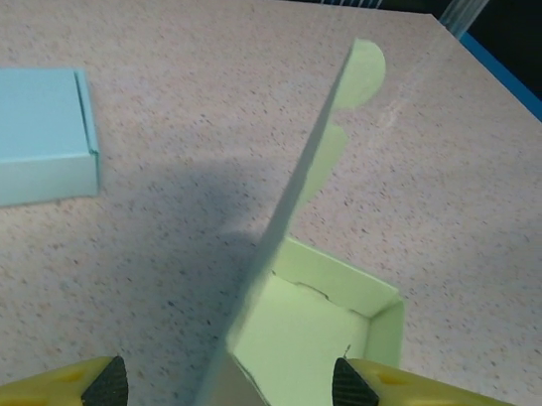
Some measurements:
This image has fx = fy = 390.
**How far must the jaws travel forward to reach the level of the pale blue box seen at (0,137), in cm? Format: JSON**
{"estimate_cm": 19.7}

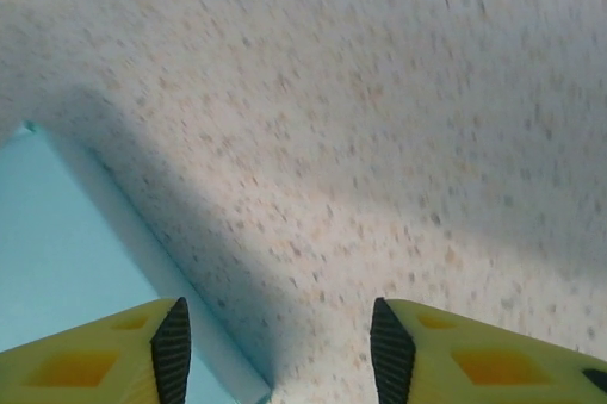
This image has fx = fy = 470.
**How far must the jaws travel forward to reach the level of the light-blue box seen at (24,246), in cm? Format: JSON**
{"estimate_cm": 7.4}

